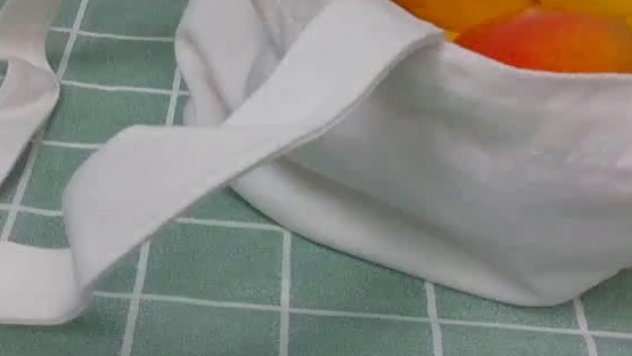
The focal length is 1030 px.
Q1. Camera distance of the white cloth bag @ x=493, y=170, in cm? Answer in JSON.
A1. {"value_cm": 28.1}

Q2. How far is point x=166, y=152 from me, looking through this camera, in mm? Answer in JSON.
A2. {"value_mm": 233}

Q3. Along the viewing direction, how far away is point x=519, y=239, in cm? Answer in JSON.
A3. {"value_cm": 29.9}

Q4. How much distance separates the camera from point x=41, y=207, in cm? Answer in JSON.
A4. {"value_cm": 34.3}

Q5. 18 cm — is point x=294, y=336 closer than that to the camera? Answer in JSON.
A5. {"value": false}

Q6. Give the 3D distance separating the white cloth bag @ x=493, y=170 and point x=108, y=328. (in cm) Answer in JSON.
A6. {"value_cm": 12.2}

